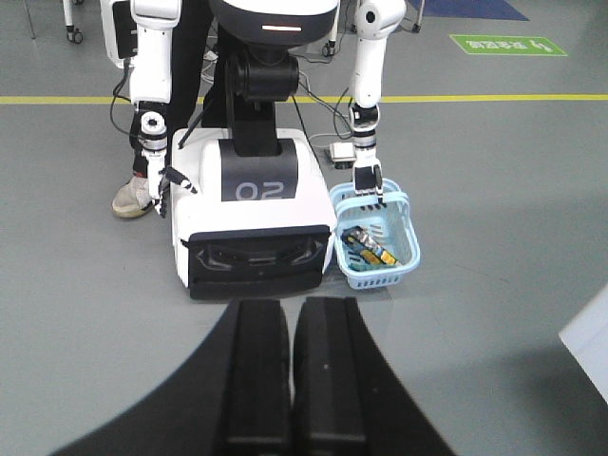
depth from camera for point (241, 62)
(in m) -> Depth: 1.03 metres.
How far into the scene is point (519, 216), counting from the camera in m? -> Around 1.81 metres.
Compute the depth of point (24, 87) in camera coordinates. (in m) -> The camera is 2.00 metres from point (24, 87).
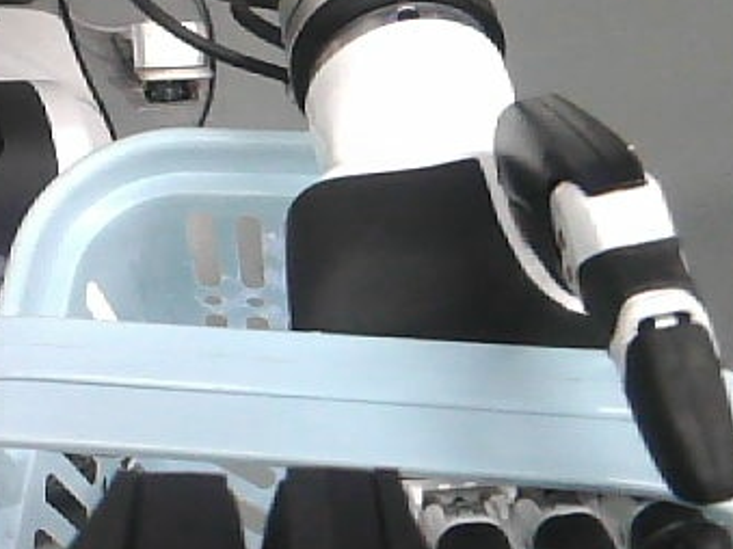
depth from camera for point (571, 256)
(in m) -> Depth: 0.19 metres.
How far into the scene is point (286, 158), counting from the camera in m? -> Around 0.36 metres.
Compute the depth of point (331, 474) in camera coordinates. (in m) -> The camera is 0.12 metres from point (331, 474).
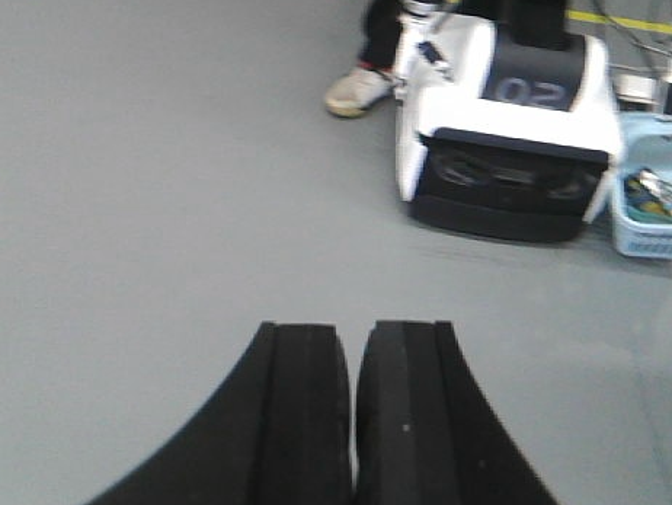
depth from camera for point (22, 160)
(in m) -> Depth: 1.61 metres.
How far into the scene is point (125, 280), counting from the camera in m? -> Around 1.43 metres.
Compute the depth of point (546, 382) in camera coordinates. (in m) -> The camera is 1.39 metres from point (546, 382).
